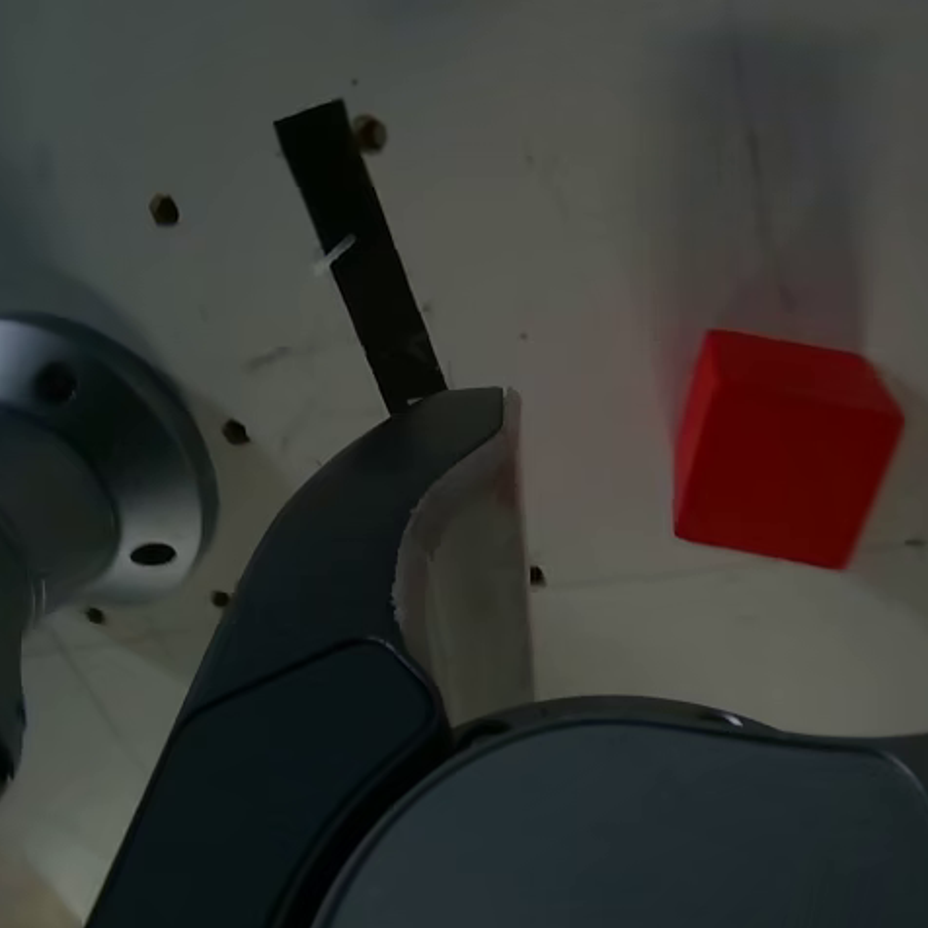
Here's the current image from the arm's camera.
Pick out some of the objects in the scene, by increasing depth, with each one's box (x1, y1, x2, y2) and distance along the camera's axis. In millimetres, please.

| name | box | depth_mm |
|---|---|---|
| red cube | [675, 331, 903, 569] | 160 |
| black tape strip | [275, 99, 446, 413] | 193 |

